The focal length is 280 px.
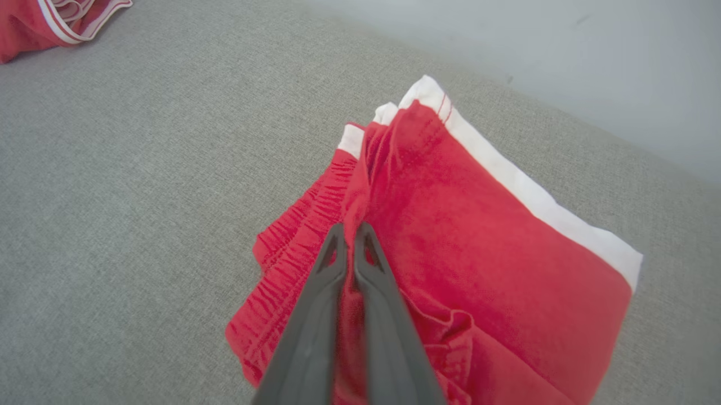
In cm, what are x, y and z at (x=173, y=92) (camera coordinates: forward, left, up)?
(21.0, 14.5, 10.2)

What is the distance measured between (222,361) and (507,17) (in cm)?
41.5

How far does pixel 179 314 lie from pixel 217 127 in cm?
12.6

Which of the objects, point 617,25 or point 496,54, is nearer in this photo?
point 617,25

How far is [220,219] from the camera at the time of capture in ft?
0.552

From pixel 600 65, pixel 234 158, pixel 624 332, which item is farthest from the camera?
pixel 600 65

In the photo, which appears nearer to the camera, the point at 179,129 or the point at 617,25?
the point at 179,129

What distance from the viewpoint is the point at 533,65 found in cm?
32.5

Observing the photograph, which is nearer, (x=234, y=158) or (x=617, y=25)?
(x=234, y=158)

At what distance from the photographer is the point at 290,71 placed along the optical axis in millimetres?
216

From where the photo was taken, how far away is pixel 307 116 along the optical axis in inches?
7.76

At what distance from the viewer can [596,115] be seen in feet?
1.072

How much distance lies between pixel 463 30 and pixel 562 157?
24.8cm

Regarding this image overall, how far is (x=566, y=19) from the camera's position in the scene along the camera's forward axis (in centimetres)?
27.2

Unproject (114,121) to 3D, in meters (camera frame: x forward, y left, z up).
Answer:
(0.202, 0.186, 0.077)

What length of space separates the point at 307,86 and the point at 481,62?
0.267 meters

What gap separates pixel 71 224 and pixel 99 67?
0.496 feet

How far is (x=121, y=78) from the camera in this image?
0.220m

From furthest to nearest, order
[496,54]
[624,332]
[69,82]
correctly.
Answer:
[496,54], [69,82], [624,332]

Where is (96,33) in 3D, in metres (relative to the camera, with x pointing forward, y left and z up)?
(0.242, 0.247, 0.177)

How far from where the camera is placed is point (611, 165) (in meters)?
0.184

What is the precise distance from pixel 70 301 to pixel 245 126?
6.01 inches

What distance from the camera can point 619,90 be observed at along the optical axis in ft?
0.962
